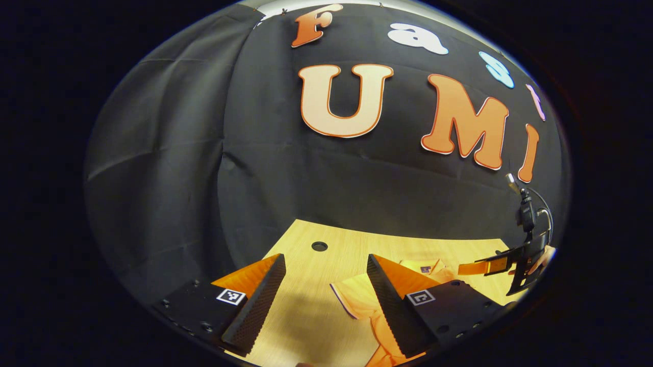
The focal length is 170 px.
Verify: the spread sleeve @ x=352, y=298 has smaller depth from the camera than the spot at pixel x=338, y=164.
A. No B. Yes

B

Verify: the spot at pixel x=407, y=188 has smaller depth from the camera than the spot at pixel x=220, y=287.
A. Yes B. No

B

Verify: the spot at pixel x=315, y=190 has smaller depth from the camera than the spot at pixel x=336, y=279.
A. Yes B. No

B

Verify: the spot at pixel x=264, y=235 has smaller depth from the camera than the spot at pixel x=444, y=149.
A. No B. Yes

A

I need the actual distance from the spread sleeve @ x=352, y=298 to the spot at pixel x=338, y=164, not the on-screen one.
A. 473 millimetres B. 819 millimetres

A

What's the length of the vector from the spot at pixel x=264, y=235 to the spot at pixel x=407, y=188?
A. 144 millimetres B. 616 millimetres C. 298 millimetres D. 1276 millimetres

B

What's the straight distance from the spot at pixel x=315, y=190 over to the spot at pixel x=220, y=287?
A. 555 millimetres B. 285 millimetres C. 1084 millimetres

A

